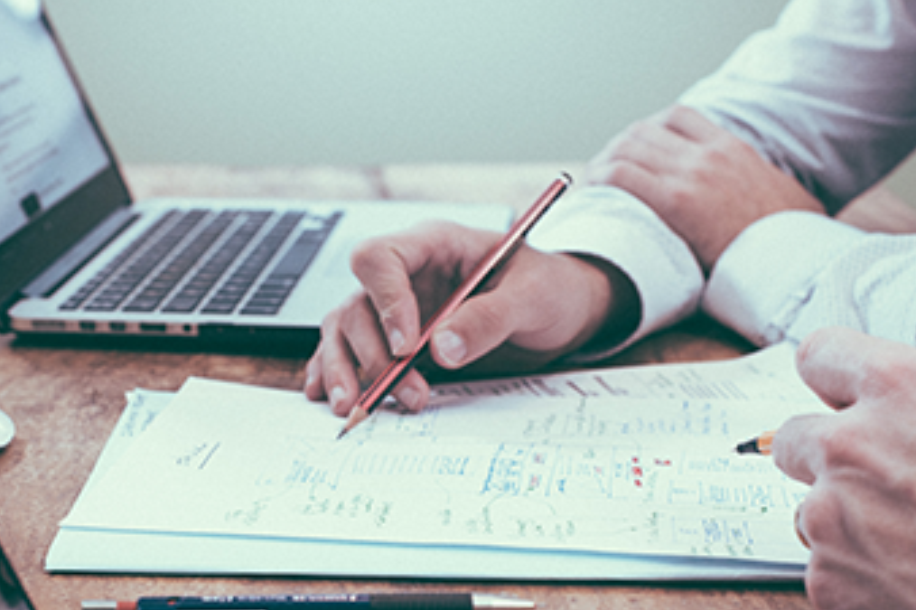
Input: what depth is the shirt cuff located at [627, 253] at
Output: Approx. 59.0 cm
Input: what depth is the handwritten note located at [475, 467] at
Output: Approx. 45.5 cm
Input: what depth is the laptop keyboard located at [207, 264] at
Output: Approx. 64.1 cm
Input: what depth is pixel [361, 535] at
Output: Approx. 41.7 cm
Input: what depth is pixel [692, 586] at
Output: Approx. 40.6 cm
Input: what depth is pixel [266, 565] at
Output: Approx. 40.9 cm
